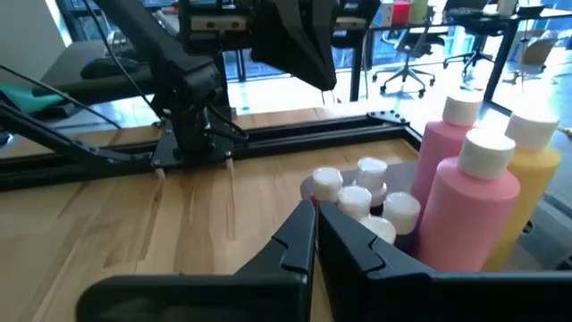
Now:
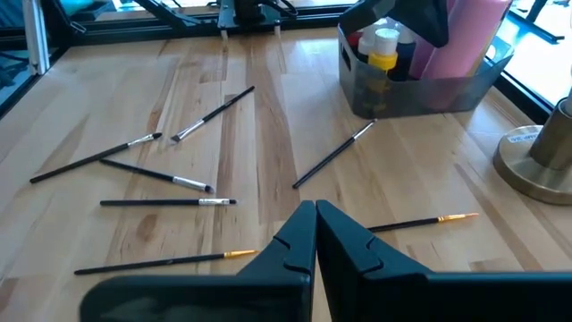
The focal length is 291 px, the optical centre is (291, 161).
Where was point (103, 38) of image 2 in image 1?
out of view
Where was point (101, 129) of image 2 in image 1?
out of view
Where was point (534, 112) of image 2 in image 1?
out of view
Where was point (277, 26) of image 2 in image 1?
[229, 159]
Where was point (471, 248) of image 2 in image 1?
out of view
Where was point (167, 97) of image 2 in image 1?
[43, 302]
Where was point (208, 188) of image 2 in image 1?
out of view
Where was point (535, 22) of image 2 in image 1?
[490, 99]
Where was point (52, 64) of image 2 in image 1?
out of view
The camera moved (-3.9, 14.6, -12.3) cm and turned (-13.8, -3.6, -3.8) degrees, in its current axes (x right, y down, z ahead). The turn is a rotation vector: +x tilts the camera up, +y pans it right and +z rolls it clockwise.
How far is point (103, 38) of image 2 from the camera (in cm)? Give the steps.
Same point in image 1: out of view, so can't triangulate
Estimated depth ≈ 56.5 cm
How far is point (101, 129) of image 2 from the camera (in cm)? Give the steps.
Same point in image 1: out of view, so can't triangulate
Estimated depth ≈ 38.6 cm
